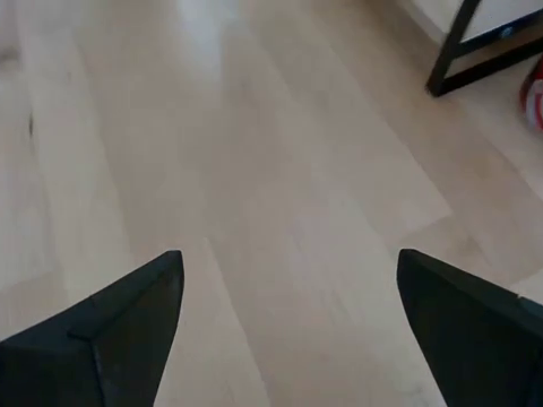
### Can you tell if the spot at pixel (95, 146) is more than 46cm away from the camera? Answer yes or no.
no

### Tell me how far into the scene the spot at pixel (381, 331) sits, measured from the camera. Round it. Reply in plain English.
From the lens, the spot at pixel (381, 331) is about 20cm away.

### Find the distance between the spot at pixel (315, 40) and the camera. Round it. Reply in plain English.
The spot at pixel (315, 40) sits 29cm from the camera.

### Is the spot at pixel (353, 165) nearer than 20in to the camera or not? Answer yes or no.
yes

